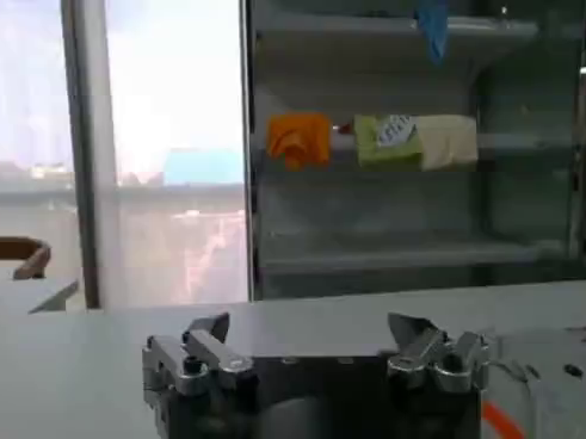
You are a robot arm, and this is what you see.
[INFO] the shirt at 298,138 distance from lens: 1.1 meters
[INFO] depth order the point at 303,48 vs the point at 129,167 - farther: The point at 129,167
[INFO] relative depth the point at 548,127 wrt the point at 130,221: -0.4 meters
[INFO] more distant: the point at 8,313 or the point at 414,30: The point at 414,30
